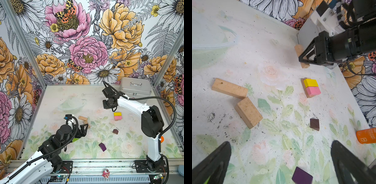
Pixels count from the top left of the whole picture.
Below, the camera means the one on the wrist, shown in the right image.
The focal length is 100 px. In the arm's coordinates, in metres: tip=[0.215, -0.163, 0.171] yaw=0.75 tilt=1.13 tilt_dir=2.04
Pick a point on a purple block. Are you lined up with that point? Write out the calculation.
Purple block: at (302, 177)
Where the gripper would land if lowered vertically: (239, 156)
Gap right in the picture ≈ 0.147 m
Gap up in the picture ≈ -0.037 m
Picture right, in the arm's axes = (cos(yaw), sin(yaw)) = (cos(0.75), sin(0.75)) = (0.732, 0.682)
Picture up, in the arm's axes = (-sin(yaw), cos(yaw)) = (-0.682, 0.732)
Move = gap right × picture right + gap up × picture up = 0.147 × (0.732, 0.682) + (-0.037) × (-0.682, 0.732) = (0.133, 0.073) m
New position = tip + move = (0.215, -0.163) + (0.133, 0.073) = (0.348, -0.090) m
Length of the move = √(0.133² + 0.073²) = 0.152 m
Lined up (within 0.02 m)? 0.152 ≥ 0.02, so no
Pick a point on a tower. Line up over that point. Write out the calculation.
Tower: at (311, 87)
Where the gripper would land if lowered vertically: (239, 156)
Gap right in the picture ≈ 0.216 m
Gap up in the picture ≈ 0.211 m
Picture right, in the arm's axes = (cos(yaw), sin(yaw)) = (cos(0.75), sin(0.75)) = (0.732, 0.682)
Picture up, in the arm's axes = (-sin(yaw), cos(yaw)) = (-0.682, 0.732)
Move = gap right × picture right + gap up × picture up = 0.216 × (0.732, 0.682) + 0.211 × (-0.682, 0.732) = (0.014, 0.302) m
New position = tip + move = (0.215, -0.163) + (0.014, 0.302) = (0.229, 0.139) m
Length of the move = √(0.014² + 0.302²) = 0.302 m
Lined up already (within 0.02 m)? 0.302 ≥ 0.02, so no
